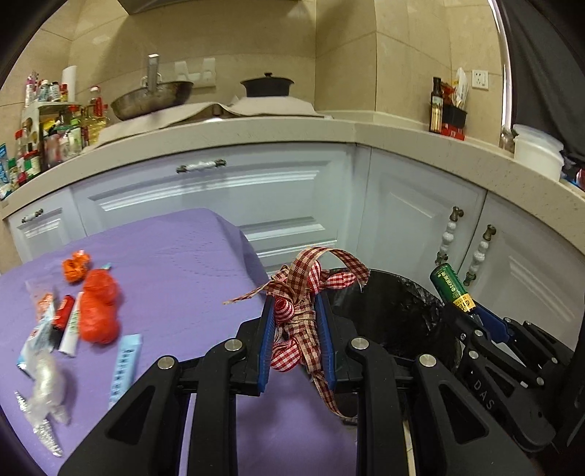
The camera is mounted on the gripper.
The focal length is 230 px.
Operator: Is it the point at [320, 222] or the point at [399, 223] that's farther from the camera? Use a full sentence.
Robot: Of the point at [320, 222] and the point at [399, 223], the camera is farther from the point at [320, 222].
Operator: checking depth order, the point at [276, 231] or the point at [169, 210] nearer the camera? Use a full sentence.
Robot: Checking the point at [276, 231] against the point at [169, 210], the one with less depth is the point at [169, 210].
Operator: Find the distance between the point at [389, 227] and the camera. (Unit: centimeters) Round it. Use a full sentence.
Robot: The point at [389, 227] appears at a camera distance of 53 centimeters.
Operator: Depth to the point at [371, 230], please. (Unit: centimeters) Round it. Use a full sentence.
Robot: From the lens, the point at [371, 230] is about 61 centimeters away.
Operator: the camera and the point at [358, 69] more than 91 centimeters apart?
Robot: no
